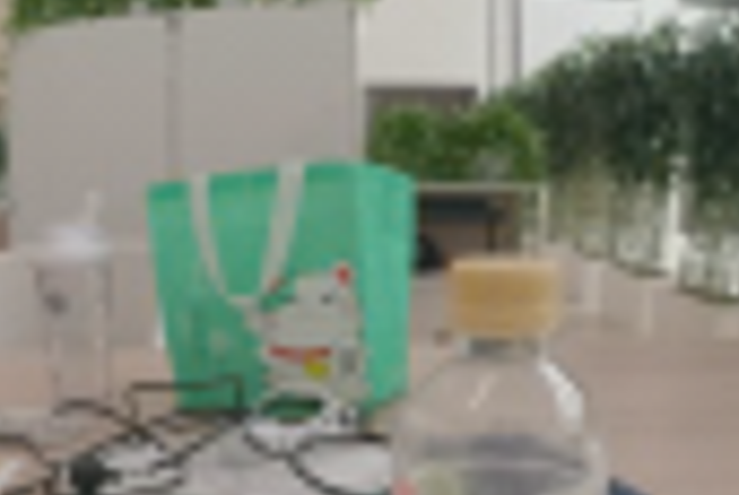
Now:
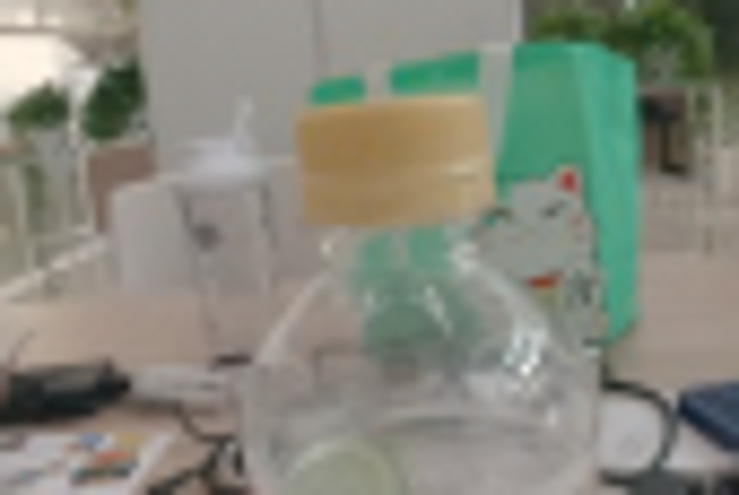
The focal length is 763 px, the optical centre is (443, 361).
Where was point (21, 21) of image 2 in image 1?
out of view
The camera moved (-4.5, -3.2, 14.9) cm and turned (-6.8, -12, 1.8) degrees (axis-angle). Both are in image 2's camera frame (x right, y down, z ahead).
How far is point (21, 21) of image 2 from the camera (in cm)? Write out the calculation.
In image 1: out of view, so can't triangulate
Depth by eye ≈ 465.0 cm
